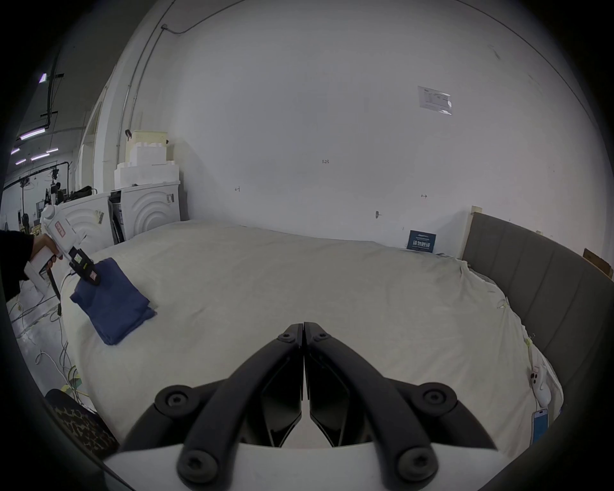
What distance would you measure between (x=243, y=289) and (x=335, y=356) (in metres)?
0.495

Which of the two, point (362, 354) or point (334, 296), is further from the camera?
point (334, 296)

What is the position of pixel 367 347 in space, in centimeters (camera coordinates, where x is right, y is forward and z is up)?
(13.0, 34.0, -22.0)

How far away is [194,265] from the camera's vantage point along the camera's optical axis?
609 mm

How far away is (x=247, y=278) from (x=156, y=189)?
1.226m

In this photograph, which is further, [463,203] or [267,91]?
[267,91]

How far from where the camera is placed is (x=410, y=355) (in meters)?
0.306

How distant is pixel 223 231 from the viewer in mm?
1044

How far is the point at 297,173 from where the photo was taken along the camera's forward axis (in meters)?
1.086

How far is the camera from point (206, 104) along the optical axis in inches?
42.89

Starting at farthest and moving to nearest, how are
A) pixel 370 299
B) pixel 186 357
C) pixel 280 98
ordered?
pixel 280 98 > pixel 370 299 > pixel 186 357

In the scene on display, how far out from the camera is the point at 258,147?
1102 millimetres

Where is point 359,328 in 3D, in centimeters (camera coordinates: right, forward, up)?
(12.6, 39.5, -19.7)

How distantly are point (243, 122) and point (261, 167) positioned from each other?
0.400m

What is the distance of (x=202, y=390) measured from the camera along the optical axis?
0.047 m

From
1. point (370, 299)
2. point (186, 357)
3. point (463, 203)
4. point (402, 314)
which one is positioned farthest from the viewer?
point (463, 203)

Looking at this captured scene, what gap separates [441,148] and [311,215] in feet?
3.041

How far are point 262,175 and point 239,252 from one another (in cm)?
63.7

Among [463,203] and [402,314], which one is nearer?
[402,314]

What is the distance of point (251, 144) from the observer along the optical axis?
3.636 feet

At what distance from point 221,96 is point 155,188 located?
2.963ft

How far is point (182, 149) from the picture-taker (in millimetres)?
1296

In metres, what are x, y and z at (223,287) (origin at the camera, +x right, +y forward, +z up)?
(-0.257, 0.509, -0.126)
